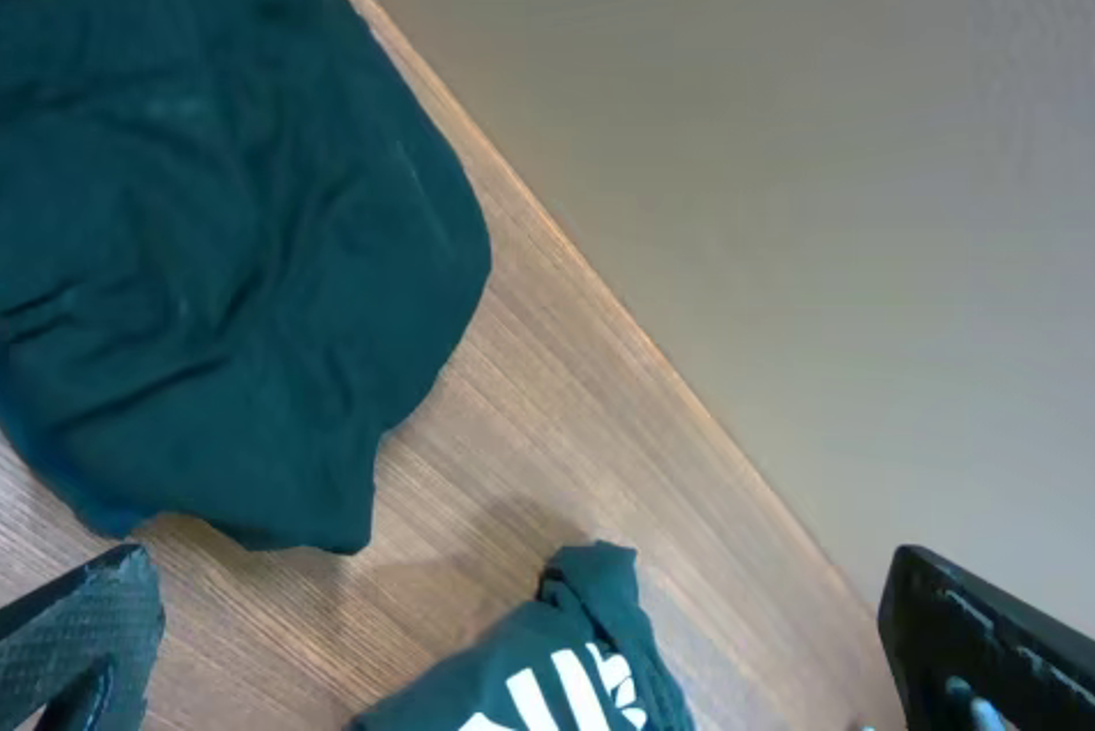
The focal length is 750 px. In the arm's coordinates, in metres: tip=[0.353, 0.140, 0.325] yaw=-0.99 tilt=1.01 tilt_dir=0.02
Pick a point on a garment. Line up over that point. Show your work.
Garment: at (118, 146)
Where the gripper would land: (46, 578)
Gap right in the image ≈ -0.023 m (as if seen from straight overhead; perspective puts the point's pixel right of the landing spot)
Gap up in the image ≈ 0.167 m
Image right, in the arm's axes = (cos(yaw), sin(yaw)) = (cos(-0.99), sin(-0.99)) = (0.549, -0.836)
Image up, in the arm's axes = (-sin(yaw), cos(yaw)) = (0.836, 0.549)
Move = gap right * image right + gap up * image up = -0.023 * (0.549, -0.836) + 0.167 * (0.836, 0.549) = (0.127, 0.111) m
Target = tip + move = (0.353, 0.140) + (0.127, 0.111) = (0.480, 0.251) m
Distance to move = sqrt(0.127^2 + 0.111^2) = 0.169 m
Already lined up (within 0.02 m)? 0.169 >= 0.02, so no
